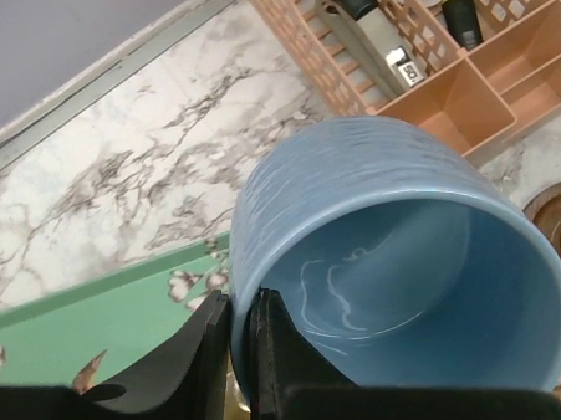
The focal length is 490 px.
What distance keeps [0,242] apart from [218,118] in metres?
0.255

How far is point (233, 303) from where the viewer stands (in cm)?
12.6

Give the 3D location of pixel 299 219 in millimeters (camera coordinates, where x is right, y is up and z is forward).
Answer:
(5, -2, 123)

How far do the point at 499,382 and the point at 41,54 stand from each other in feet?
1.586

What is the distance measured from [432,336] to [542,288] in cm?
5.8

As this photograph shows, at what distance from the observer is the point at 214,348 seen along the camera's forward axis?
0.306 feet

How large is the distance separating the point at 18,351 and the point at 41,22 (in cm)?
30.6

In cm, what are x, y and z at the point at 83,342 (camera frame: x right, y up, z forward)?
(-18.3, -12.3, 44.1)

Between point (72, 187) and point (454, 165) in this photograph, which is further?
point (72, 187)

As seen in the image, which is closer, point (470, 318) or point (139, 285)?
point (470, 318)

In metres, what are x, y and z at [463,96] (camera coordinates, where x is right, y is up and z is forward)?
(0.147, 0.091, 0.400)

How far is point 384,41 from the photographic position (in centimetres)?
42.2

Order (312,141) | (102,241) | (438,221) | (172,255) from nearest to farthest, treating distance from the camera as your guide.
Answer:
(312,141)
(438,221)
(172,255)
(102,241)

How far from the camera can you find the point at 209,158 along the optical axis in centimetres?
47.2

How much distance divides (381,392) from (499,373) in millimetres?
139

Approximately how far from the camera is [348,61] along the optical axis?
473mm

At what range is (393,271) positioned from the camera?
0.644 ft

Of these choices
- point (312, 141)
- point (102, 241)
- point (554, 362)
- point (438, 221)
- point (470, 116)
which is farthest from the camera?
point (102, 241)

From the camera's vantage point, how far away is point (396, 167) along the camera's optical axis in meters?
0.127

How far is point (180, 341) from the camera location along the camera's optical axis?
3.81 inches

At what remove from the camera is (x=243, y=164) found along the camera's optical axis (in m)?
0.467

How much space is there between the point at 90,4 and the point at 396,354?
432mm
